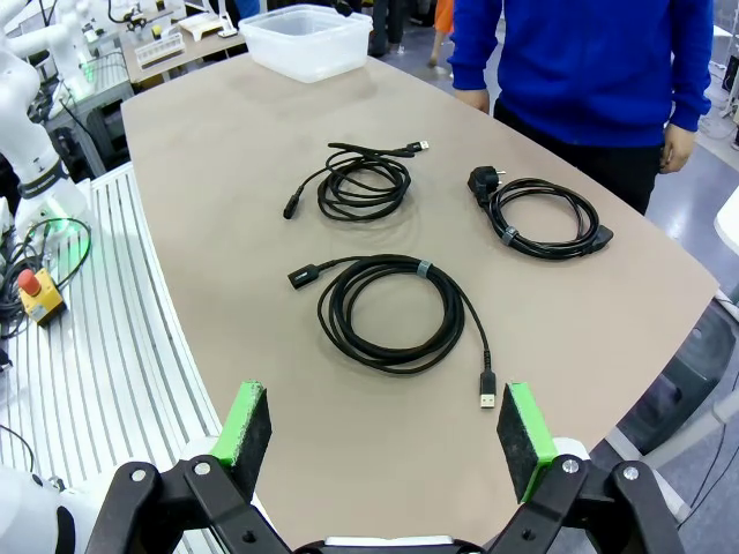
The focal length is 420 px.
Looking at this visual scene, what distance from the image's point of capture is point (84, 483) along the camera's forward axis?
0.435m

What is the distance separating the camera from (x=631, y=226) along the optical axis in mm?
504

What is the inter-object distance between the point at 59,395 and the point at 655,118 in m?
1.141

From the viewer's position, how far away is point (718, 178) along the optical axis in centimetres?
207.2

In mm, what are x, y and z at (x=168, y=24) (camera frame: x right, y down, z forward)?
(-1300, -1661, 2081)

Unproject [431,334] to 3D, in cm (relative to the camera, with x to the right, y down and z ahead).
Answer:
(5.9, 4.8, 41.5)

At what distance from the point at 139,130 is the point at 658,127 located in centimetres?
105.6

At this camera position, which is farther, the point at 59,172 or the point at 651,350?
the point at 59,172

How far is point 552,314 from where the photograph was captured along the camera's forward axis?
0.420 m

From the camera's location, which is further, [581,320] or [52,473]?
[52,473]

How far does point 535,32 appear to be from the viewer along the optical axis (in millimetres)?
627

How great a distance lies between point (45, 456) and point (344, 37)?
3.110 ft

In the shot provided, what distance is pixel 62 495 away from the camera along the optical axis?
11.41 inches

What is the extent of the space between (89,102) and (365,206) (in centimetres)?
179.2

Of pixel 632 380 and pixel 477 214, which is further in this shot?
pixel 477 214

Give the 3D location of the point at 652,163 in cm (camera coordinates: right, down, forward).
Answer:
(56.1, -24.5, 68.4)

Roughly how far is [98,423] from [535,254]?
64.4 centimetres

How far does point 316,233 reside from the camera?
516 millimetres

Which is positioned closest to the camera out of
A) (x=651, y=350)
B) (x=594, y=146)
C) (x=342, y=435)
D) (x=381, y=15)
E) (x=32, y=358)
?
(x=342, y=435)

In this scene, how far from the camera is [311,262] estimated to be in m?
0.486

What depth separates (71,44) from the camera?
1.289m

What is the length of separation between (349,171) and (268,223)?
0.143 m

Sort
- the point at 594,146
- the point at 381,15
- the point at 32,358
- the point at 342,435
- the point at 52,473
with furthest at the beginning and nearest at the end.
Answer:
the point at 381,15
the point at 594,146
the point at 32,358
the point at 52,473
the point at 342,435
